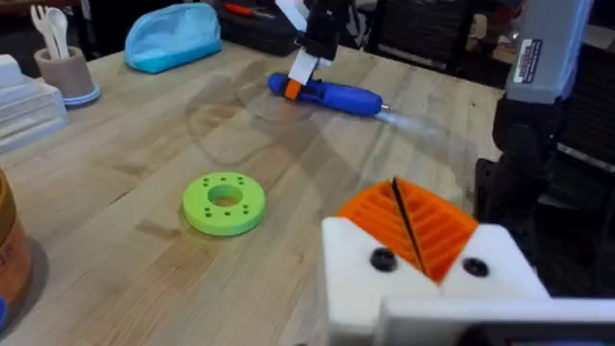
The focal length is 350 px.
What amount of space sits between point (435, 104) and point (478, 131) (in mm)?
111

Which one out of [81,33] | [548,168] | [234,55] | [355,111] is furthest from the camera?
[81,33]

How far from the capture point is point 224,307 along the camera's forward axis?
0.993 ft

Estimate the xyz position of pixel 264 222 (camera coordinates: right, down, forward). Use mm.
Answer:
(-44, 51, 388)

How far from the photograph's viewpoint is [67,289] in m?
0.294

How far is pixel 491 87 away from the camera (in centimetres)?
84.3

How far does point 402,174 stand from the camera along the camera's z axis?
1.645 feet

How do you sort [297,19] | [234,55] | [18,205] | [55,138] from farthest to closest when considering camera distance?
[234,55], [297,19], [55,138], [18,205]

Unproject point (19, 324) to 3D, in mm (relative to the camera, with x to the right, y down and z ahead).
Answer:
(-218, 113, 267)

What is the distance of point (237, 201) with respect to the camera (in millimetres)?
401

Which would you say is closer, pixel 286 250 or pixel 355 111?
pixel 286 250

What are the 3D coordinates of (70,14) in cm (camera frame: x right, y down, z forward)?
(-159.3, -109.9, 237.7)

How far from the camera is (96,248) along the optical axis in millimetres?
330

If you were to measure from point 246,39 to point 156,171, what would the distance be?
1.625 ft

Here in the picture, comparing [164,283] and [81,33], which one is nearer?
[164,283]

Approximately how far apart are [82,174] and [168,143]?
0.111 m

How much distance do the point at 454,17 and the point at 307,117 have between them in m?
1.247

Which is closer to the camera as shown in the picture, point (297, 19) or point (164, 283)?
point (164, 283)

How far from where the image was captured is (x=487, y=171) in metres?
0.506

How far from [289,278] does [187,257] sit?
10.0 centimetres

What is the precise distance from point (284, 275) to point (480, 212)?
0.853 feet

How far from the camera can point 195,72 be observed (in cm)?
67.2

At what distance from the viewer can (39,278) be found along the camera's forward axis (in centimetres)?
29.8
